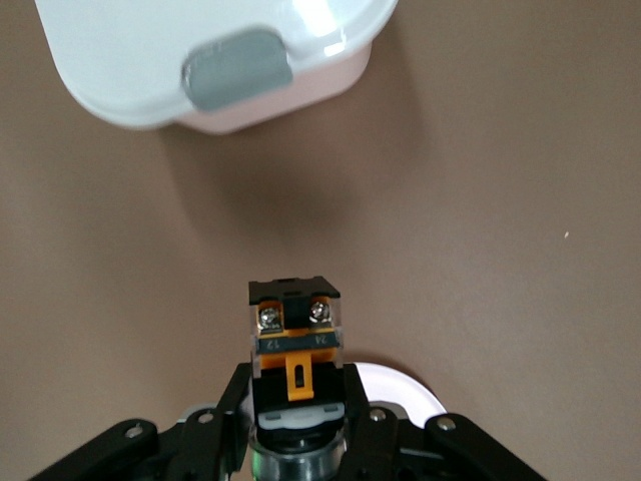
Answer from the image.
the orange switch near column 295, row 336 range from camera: 5.2 inches
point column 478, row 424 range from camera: 14.5 inches
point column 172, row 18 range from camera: 9.2 inches
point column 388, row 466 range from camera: 3.5 inches
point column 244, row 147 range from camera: 15.3 inches
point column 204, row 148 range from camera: 15.5 inches
